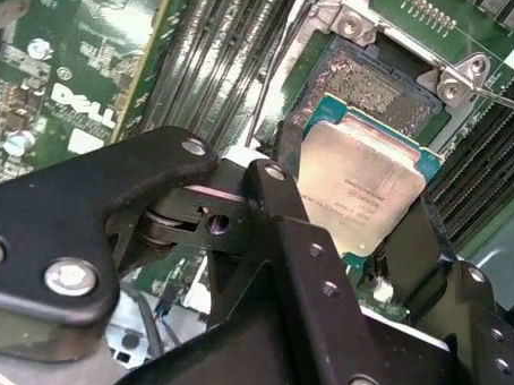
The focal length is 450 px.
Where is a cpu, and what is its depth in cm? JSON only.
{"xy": [354, 174], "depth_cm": 14.3}
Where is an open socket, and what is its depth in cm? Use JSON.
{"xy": [379, 86], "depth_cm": 17.6}
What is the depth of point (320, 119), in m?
0.136
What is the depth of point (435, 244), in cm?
13.2
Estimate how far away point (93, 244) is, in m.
0.068
